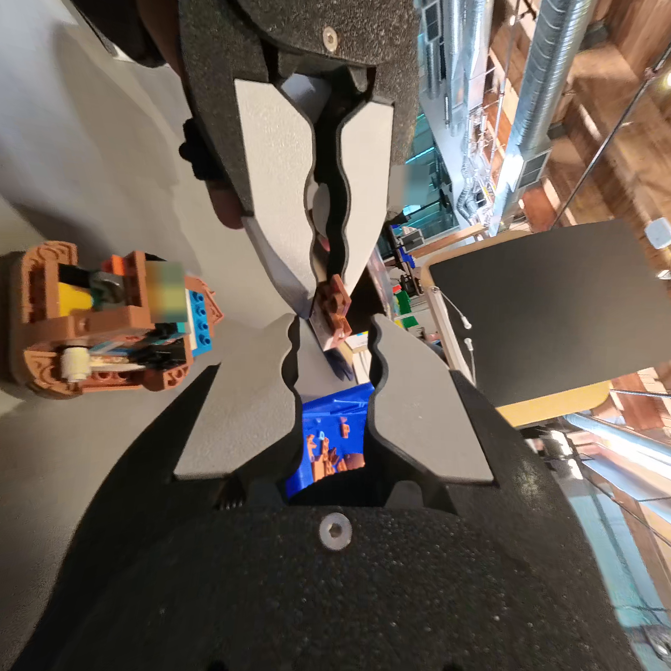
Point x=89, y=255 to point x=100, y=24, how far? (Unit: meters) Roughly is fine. Roughly 0.10 m.
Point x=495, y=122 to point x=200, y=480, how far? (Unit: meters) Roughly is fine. Roughly 6.78 m.
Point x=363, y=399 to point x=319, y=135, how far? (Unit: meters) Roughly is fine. Roughly 0.16 m.
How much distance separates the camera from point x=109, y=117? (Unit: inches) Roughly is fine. I'd estimate 7 in.
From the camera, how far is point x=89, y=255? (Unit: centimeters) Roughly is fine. Close to 14 cm.
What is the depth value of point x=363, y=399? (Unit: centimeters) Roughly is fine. 20 cm or so.
